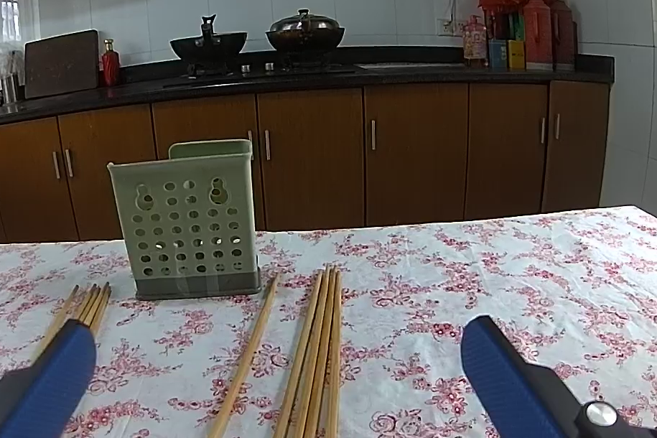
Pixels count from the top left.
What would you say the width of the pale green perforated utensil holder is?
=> 12.8 cm
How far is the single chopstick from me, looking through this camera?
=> 29.6 cm
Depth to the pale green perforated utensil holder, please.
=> 40.2 cm
